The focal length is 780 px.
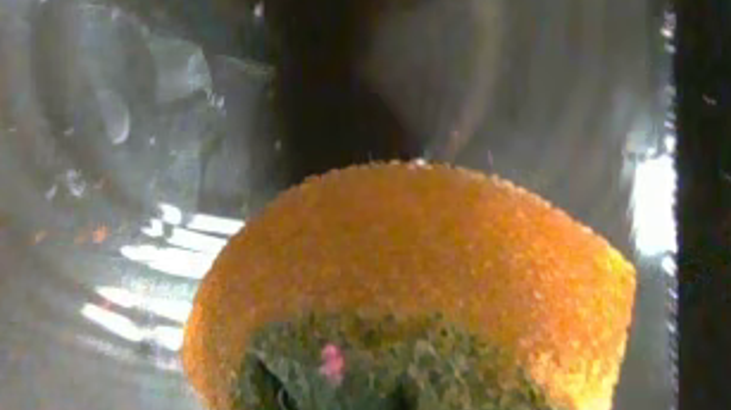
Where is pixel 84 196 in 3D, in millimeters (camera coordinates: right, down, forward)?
(-56, -2, 154)

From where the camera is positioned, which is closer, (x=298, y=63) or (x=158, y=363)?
(x=298, y=63)

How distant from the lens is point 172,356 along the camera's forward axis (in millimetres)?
178

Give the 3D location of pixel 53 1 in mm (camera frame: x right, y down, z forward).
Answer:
(-54, -36, 133)

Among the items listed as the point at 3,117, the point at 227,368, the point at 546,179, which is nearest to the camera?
the point at 227,368

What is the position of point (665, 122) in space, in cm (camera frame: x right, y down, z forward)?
(6.3, -1.7, 16.0)

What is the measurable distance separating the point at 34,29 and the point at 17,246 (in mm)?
47

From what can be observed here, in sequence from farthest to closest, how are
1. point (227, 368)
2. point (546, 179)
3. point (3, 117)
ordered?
point (546, 179) → point (3, 117) → point (227, 368)

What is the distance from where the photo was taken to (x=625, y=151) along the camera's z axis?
16.2cm

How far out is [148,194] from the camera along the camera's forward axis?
15.5 centimetres

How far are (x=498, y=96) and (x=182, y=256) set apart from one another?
7.3 cm

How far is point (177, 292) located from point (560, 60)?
0.307 ft

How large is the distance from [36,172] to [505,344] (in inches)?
4.30

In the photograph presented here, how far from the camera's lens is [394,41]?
0.144 metres

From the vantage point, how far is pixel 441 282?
77 millimetres

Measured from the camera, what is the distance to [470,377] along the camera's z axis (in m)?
0.072

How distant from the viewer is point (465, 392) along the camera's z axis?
72 millimetres

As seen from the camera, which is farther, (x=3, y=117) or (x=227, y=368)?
(x=3, y=117)

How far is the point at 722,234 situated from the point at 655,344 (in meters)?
0.045

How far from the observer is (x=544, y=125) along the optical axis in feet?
0.517

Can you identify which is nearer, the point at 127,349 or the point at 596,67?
the point at 596,67

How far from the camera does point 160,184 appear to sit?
15.5cm
